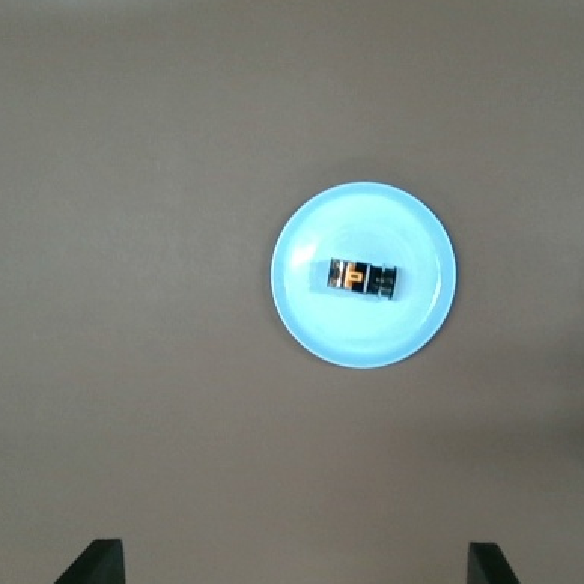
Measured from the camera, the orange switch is 57.2 cm away.
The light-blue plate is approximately 18.7 cm in width.
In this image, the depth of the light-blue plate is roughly 59.8 cm.
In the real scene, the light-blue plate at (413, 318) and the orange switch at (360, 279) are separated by 7.1 cm, point to point.
